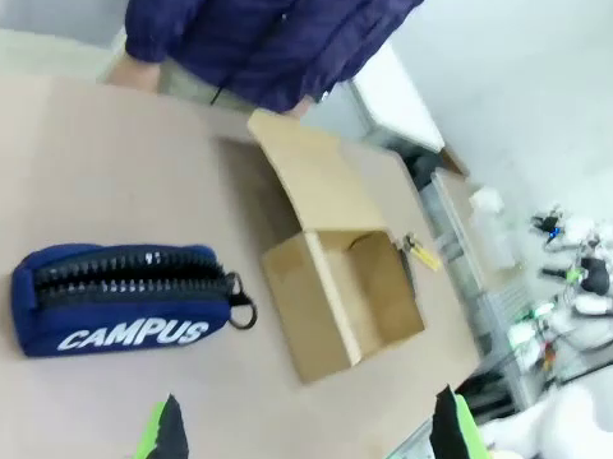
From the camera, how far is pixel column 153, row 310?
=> Roughly 35.6 cm from the viewpoint.
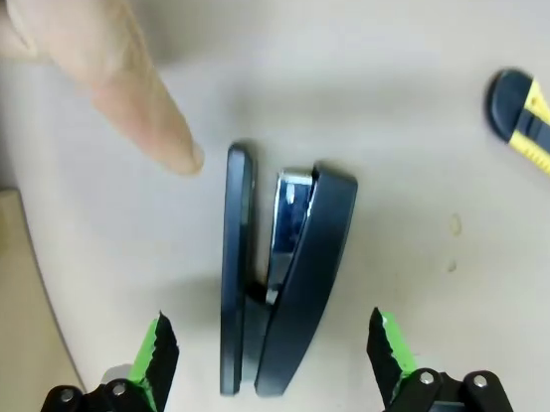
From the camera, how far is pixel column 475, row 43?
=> Roughly 14.8 cm from the viewpoint.
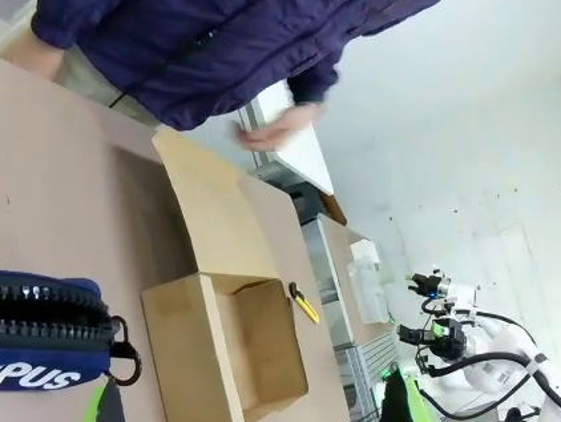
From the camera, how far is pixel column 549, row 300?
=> Roughly 298.8 cm from the viewpoint.
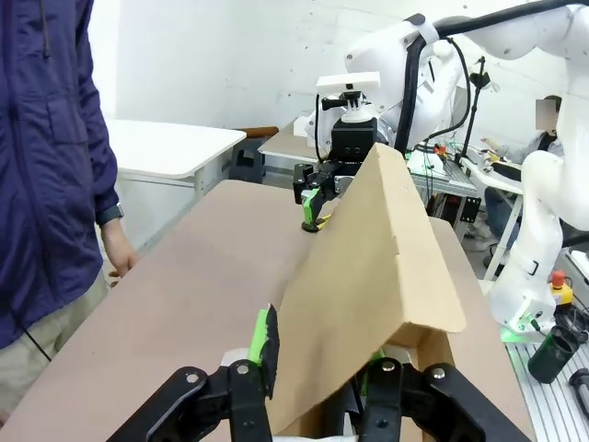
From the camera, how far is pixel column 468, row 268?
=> Roughly 60.8 cm from the viewpoint.
